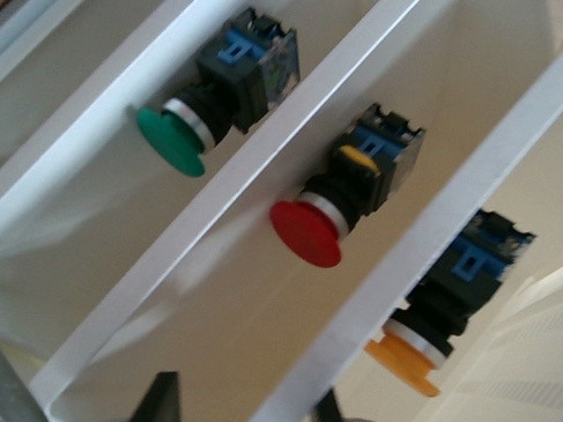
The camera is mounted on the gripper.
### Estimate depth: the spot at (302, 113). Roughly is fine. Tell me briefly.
Estimated at 17 centimeters.

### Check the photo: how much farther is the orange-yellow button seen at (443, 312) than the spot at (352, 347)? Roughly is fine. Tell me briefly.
Approximately 5 centimeters.

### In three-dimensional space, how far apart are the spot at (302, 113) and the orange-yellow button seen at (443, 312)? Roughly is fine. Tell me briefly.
Estimated: 11 centimeters.

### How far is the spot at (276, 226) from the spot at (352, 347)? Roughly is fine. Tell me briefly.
Roughly 8 centimeters.

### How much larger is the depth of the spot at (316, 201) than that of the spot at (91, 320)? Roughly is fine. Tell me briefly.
4 centimeters more distance.

